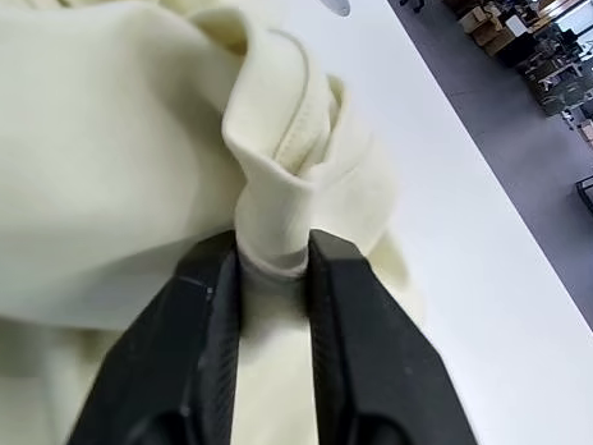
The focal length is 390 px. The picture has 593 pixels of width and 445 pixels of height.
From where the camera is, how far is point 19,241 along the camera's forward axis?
7.9 centimetres

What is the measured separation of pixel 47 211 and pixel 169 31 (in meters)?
0.05

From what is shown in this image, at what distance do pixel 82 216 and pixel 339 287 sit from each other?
2.12 inches

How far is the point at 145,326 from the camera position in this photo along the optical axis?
62 mm

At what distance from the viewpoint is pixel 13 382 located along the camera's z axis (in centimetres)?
9.2

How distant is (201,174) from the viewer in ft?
0.30

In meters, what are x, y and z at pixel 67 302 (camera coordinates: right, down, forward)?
(-0.052, 0.018, 0.087)

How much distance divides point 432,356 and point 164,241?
0.06 meters

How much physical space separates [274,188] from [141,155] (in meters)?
0.03

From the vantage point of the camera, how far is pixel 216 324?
6.6 cm

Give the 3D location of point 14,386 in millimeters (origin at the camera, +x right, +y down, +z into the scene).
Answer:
(-69, 40, 92)

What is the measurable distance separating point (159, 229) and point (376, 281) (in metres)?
0.05

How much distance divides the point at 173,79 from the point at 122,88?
0.038 ft

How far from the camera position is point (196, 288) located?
0.07m

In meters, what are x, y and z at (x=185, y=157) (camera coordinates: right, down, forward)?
(-0.026, -0.015, 0.090)

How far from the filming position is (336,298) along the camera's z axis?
0.223ft

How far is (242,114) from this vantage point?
0.252 ft

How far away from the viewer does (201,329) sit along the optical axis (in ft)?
0.20
